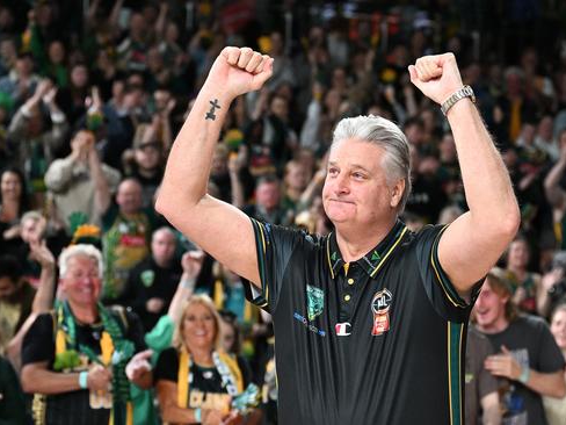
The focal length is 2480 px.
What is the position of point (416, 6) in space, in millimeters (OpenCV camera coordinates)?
(1812, -2784, 33566)

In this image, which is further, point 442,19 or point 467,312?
point 442,19

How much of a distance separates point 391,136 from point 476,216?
657 mm

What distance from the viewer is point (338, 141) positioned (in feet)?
22.0

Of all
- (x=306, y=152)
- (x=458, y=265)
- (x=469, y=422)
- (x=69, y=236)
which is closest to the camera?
(x=458, y=265)

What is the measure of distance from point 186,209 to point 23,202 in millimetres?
12281

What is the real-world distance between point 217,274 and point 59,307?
179 inches

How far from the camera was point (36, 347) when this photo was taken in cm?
1309

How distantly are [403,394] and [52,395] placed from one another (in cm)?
702

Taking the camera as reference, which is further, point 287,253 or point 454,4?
point 454,4

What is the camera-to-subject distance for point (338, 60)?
29.7m

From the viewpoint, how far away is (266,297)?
686 cm

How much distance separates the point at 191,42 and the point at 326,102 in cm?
241

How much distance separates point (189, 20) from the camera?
29.8 m

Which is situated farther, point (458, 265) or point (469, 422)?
point (469, 422)

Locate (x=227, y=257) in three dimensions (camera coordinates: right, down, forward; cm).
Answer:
(-15, 12, 684)

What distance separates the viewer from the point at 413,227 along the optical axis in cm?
1872

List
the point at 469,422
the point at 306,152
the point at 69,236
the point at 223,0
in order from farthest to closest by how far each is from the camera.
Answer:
the point at 223,0 → the point at 306,152 → the point at 69,236 → the point at 469,422

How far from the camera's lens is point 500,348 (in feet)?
45.2

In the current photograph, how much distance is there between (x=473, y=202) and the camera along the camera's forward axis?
6.03 meters

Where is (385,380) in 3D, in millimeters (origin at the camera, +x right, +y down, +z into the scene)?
(264, 432, 6391)

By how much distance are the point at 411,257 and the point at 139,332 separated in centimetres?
717

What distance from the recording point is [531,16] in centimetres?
3344
